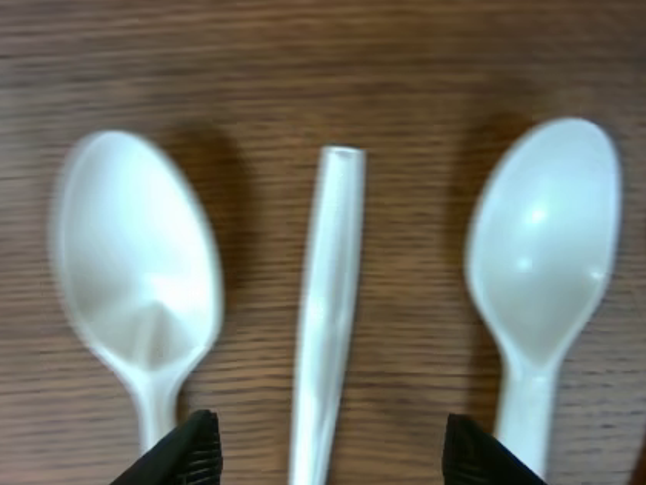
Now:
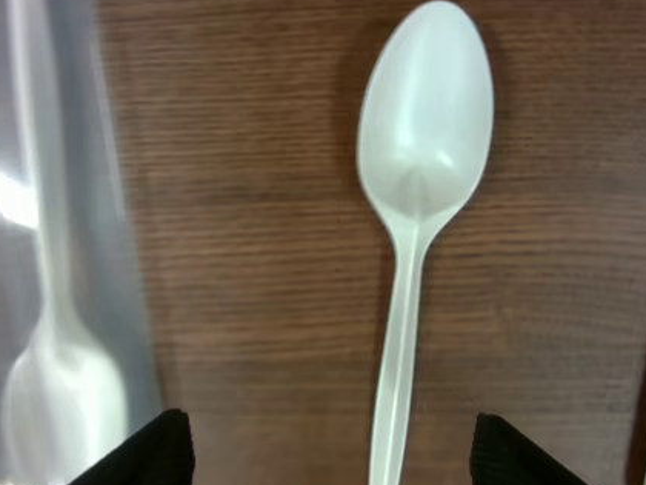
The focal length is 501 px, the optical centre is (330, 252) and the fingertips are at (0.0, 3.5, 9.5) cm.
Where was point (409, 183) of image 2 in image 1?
[132, 330]
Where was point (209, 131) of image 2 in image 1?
out of view
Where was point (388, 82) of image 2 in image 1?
[80, 219]
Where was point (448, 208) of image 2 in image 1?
[184, 354]
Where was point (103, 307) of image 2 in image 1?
out of view
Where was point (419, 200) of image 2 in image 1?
[147, 347]
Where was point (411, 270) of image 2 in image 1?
[154, 417]
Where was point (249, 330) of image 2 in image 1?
[2, 472]
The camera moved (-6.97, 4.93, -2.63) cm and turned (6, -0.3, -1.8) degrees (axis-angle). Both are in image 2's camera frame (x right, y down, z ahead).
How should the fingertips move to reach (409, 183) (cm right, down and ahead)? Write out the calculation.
Same point in image 1: (132, 330)
Lens distortion: small
With the camera's turn undone = (132, 330) rotated by (-6, 0.3, 1.8) degrees = (128, 378)
Parallax in x = 128 - 409 = -281 px
Pixels from centre = 128 - 330 = -202 px
Depth = (focal length * move right - pixels from centre * move ahead) / parallax = (501 * (-6.97) - (-202) * (-2.63)) / (-281) = (-3491.97 - 531.26) / (-281) = -4023.23 / (-281) = 14.3 cm
Right of the camera = (x - centre x) * depth / focal length = (409 - 330) * 14.3 / 501 = 2.3 cm
Down from the camera = (y - centre y) * depth / focal length = (183 - 252) * 14.3 / 501 = -2.0 cm
Offset = (right, down, depth) - fingertips = (2.3, -2.0, 14.3) - (0.0, 3.5, 9.5) = (2.3, -5.5, 4.8) cm
Between the fingers? no
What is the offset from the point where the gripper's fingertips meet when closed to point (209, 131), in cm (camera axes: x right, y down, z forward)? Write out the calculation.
Same point in image 1: out of view, so can't triangulate
Depth ~ 15.1 cm
Right of the camera = (x - centre x) * depth / focal length = (209 - 330) * 15.1 / 501 = -3.6 cm
Down from the camera = (y - centre y) * depth / focal length = (131 - 252) * 15.1 / 501 = -3.6 cm
Offset = (right, down, depth) - fingertips = (-3.6, -3.6, 15.1) - (0.0, 3.5, 9.5) = (-3.6, -7.1, 5.6) cm
Between the fingers? no
